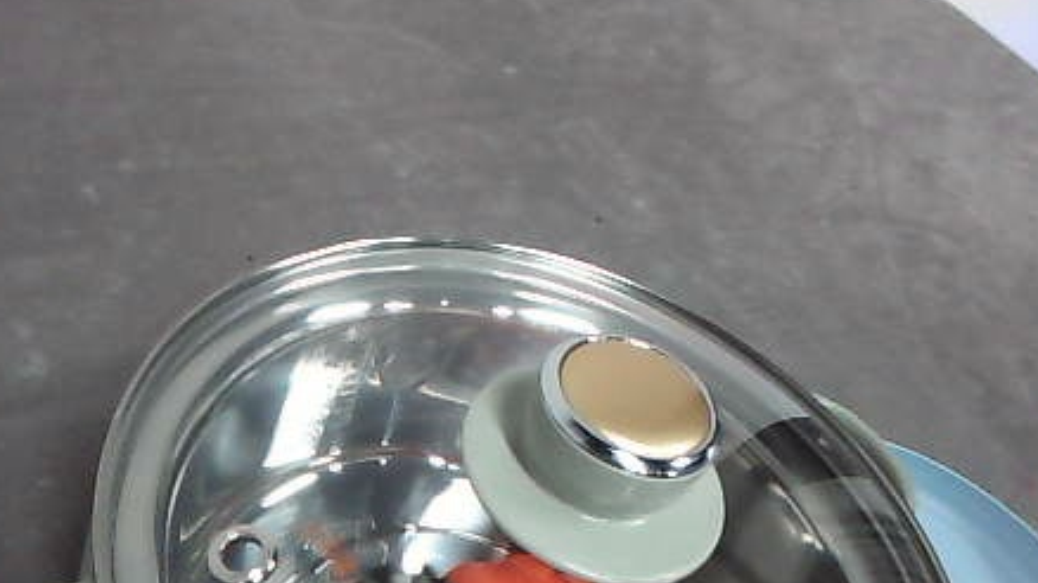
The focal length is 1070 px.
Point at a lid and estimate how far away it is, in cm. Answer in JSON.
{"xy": [285, 446], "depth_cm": 32.5}
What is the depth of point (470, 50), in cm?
76.5
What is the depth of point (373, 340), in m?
0.35
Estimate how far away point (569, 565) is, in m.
0.25
